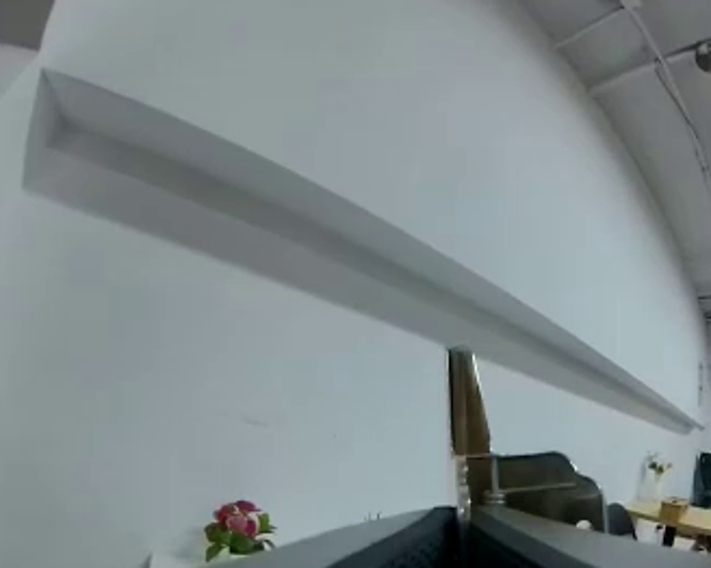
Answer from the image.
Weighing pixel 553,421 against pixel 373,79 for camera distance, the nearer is pixel 373,79.
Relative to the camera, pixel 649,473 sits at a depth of 1410 millimetres.
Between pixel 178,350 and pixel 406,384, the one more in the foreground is pixel 178,350.
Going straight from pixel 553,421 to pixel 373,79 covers 1312 millimetres.
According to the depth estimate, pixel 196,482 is 563 millimetres from the camera.
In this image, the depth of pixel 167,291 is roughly 638 millimetres.
